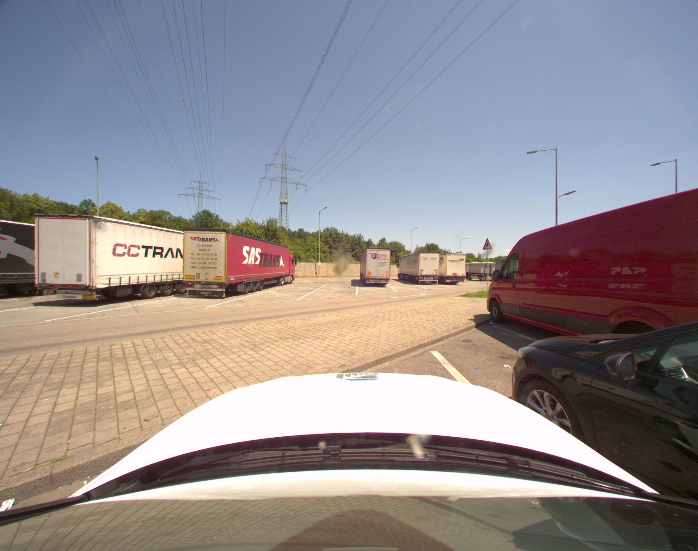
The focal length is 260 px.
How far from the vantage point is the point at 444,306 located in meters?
10.8

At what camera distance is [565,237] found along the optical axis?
17.0 ft

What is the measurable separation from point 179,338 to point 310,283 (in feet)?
78.5

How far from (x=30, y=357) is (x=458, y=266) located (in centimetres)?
3400

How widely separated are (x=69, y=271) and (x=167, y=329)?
8688mm

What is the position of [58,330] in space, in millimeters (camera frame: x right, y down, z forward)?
(-8141, 1546, 7185)

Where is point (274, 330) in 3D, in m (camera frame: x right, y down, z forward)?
(-1.95, 1.38, 6.43)

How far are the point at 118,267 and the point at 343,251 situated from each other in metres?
45.9

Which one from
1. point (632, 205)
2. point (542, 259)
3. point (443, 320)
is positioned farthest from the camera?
point (443, 320)

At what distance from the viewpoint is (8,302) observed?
12.8 m

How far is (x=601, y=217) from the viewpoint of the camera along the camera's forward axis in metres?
4.38

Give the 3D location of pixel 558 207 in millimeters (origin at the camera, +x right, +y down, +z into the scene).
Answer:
(17747, -5724, 22699)

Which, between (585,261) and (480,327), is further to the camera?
(480,327)

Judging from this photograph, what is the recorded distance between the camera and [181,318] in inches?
361

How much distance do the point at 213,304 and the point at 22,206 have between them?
348 feet

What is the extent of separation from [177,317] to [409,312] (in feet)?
27.1

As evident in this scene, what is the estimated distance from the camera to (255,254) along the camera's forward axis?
19.3 metres

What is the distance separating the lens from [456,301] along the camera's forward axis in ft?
42.0

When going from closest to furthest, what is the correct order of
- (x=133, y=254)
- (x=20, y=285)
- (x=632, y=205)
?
(x=632, y=205)
(x=133, y=254)
(x=20, y=285)

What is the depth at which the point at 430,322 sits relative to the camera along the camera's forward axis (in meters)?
7.60

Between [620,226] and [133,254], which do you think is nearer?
[620,226]

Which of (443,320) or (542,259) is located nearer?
(542,259)

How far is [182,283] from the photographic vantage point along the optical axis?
591 inches
